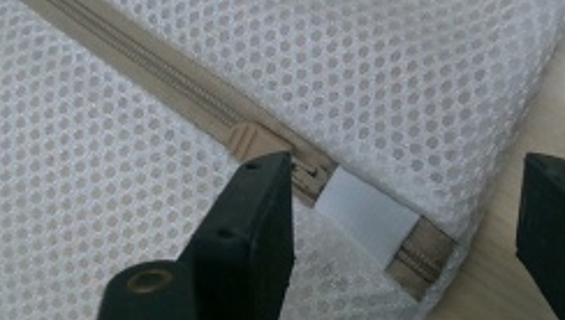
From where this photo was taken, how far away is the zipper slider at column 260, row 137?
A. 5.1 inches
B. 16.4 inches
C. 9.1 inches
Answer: A
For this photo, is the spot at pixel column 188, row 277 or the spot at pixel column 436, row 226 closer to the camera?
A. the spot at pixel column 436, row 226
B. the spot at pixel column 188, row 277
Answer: B
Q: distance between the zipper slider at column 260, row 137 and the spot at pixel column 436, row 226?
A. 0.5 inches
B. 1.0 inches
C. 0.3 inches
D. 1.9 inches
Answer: D
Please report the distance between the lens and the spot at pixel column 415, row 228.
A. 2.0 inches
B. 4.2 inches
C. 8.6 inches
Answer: B
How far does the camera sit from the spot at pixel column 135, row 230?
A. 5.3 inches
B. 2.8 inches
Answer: A
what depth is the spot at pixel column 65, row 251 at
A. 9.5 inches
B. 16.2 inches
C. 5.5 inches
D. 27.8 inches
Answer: C
